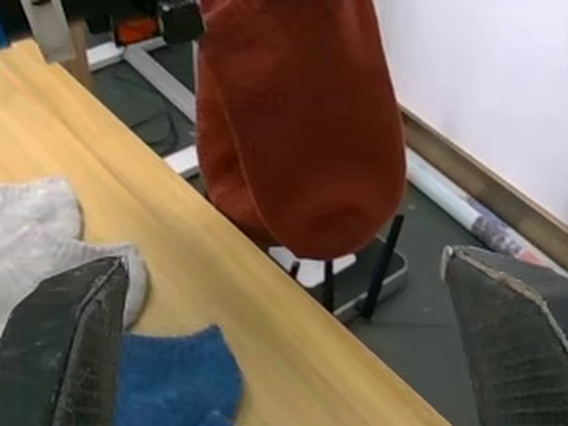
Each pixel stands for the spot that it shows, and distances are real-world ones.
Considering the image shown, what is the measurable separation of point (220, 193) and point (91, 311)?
0.367m

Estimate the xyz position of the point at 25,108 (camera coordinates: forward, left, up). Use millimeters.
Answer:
(505, 177, 71)

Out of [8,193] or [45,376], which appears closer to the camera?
[45,376]

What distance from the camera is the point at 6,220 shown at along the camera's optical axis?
1.357 feet

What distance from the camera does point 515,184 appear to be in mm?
1247

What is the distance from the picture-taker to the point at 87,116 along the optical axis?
19.73 inches

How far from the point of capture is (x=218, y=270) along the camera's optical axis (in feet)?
1.327

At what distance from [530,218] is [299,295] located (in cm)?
92.5

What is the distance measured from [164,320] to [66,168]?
14.0 centimetres

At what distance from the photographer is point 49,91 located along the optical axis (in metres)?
0.520

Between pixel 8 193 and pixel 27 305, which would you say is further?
pixel 8 193

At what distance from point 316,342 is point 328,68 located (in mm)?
132

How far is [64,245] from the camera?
1.296 ft

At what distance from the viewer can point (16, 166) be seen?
461 millimetres

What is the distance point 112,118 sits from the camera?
1.641ft

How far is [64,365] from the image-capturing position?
0.071 m

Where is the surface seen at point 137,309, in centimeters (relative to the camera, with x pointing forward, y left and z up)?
(37.6, 7.4, -4.8)

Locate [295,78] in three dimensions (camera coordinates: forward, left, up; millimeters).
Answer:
(362, -5, 64)

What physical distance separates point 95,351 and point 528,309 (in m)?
0.046

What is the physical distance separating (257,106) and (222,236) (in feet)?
0.290
